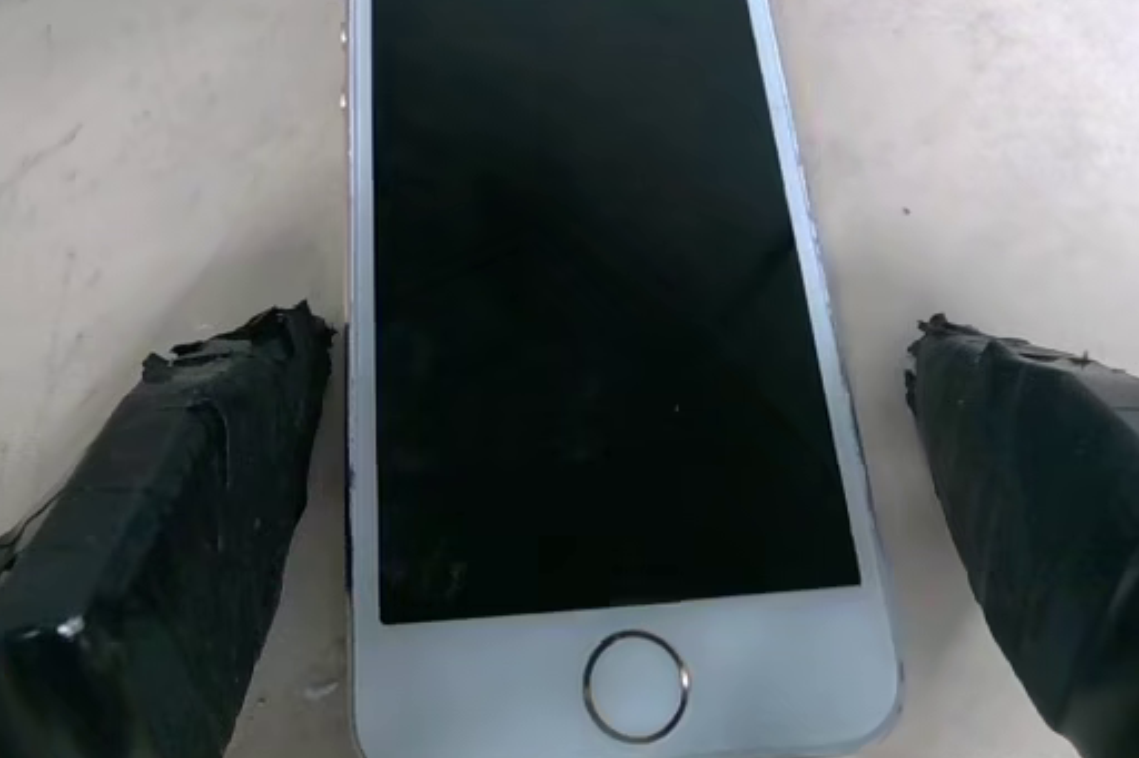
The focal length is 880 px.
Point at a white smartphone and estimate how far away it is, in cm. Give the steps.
Pixel: (595, 307)
Endpoints: (347, 333), (825, 284)
Size in pixels = sqrt((825 - 347)^2 + (333 - 284)^2) = 481 px
Real size: about 5.6 cm
Distance from the camera = focal length * real size / size in pixels = 880 * 5.6 / 481 = 10.2 cm
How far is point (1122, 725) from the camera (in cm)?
6.3
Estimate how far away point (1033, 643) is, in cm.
7.2
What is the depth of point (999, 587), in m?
0.077
